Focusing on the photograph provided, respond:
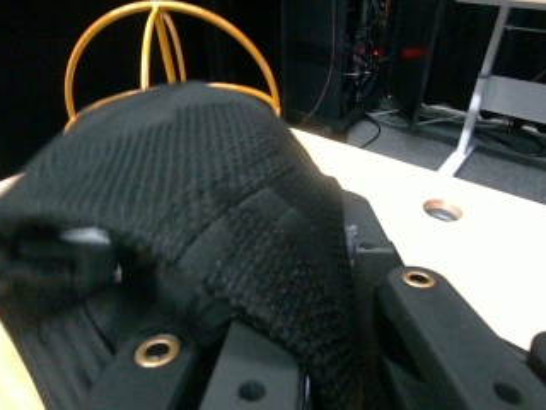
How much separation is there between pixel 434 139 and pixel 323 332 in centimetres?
205.8

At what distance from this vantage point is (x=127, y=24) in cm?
134.2

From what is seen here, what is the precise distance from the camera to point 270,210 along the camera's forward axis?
0.242 ft

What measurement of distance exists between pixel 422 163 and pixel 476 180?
24.9cm

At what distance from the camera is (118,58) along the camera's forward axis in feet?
4.476

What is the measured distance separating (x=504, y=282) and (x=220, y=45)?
1.521m

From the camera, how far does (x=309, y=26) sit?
154.6cm

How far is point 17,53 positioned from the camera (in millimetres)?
1126

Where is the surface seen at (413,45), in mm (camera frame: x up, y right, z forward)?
(742, 656, 1687)

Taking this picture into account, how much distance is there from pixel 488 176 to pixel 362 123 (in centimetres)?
74.1

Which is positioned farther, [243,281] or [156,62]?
[156,62]

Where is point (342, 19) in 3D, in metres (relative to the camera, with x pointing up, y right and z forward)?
(0.745, 0.280, 1.473)

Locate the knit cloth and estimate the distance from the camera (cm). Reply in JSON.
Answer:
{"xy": [202, 197], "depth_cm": 7.1}

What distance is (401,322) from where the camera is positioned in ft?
0.213

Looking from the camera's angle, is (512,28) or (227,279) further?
(512,28)

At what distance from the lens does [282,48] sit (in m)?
1.641

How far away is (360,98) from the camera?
2055 millimetres

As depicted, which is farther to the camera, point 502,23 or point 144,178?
point 502,23
